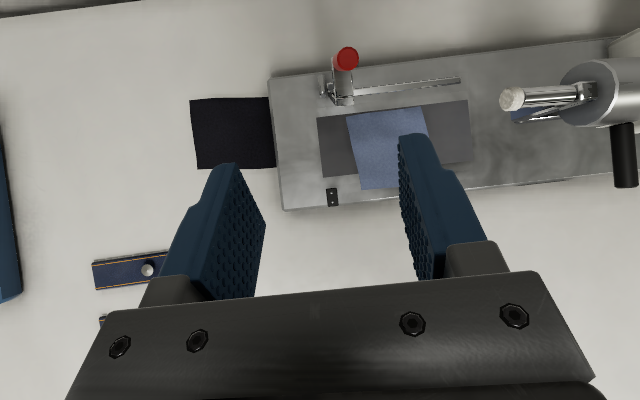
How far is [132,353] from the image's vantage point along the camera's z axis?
0.217 feet

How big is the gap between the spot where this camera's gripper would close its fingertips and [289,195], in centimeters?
29.7

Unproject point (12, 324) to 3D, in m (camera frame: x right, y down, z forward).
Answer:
(-0.451, 0.183, 0.467)

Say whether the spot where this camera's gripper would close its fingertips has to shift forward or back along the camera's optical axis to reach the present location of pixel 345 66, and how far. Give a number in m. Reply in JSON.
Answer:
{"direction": "forward", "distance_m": 0.084}

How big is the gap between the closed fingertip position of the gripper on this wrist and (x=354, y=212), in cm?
32.8

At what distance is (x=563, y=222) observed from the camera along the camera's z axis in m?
0.45

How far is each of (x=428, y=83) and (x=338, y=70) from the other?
0.472ft

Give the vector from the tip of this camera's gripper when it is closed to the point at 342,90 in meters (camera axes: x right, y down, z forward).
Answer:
(0.017, -0.086, 0.137)

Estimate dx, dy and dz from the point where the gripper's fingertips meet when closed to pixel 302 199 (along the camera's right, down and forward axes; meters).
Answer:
(-0.025, 0.005, 0.294)

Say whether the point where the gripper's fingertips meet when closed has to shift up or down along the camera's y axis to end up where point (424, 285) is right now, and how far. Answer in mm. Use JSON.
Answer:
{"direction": "down", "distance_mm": 23}

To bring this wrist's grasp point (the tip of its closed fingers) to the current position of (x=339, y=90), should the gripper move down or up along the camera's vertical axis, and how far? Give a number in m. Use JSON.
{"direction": "up", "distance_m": 0.086}

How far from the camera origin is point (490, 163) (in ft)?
1.38

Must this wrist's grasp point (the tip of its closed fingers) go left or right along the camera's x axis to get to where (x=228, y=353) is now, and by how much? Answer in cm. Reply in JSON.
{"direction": "left", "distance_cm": 1.9}

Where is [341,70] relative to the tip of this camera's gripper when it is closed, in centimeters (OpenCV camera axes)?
(1.4, -9.0, 10.6)

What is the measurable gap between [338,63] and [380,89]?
6.04 inches

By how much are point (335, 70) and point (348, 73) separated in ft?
0.04

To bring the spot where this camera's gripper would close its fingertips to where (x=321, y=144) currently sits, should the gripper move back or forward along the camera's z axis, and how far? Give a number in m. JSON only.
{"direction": "forward", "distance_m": 0.291}

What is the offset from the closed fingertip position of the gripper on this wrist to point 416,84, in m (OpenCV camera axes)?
(0.106, -0.122, 0.223)

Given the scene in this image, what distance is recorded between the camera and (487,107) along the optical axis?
0.42 metres

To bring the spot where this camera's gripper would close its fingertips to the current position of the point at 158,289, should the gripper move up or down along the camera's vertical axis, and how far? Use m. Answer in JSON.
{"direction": "down", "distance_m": 0.029}
